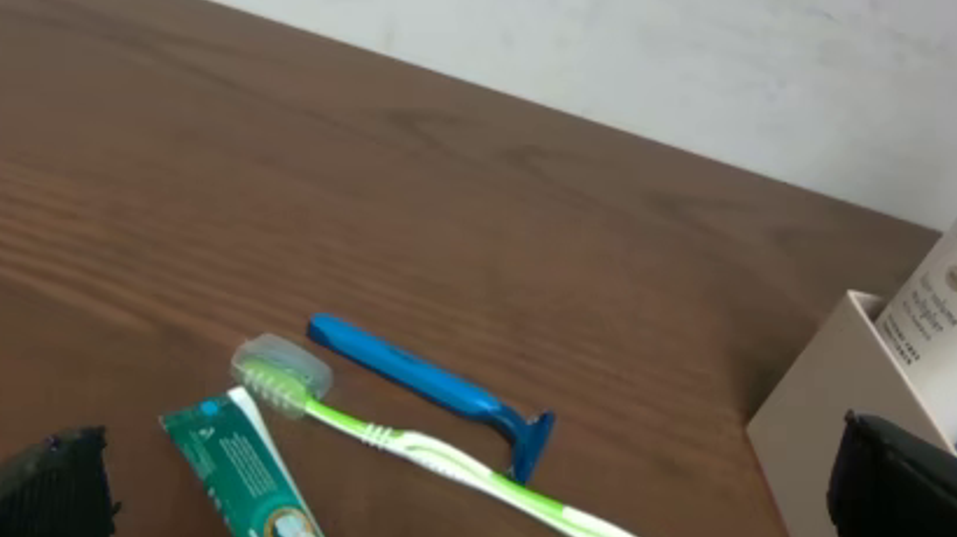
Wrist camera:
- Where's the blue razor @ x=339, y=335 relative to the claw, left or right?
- left
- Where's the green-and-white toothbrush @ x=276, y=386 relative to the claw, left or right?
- left
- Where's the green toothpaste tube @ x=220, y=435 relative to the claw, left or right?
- left
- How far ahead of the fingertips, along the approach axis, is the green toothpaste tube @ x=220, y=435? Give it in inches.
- About 5.3 in, forward only.
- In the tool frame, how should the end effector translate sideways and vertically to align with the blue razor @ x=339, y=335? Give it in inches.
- Move the gripper 2.0 in left and 5.0 in down.
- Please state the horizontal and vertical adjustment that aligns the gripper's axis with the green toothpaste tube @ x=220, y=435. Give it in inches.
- Go 3.3 in left and 4.9 in down.
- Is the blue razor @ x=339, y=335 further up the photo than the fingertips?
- Yes.
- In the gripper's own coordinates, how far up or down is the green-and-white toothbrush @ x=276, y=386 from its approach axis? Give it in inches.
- You'd move 4.9 in down.
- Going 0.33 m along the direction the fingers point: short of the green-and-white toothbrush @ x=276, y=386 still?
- no
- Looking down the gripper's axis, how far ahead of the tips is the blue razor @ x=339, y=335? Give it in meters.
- 0.197 m from the fingertips.
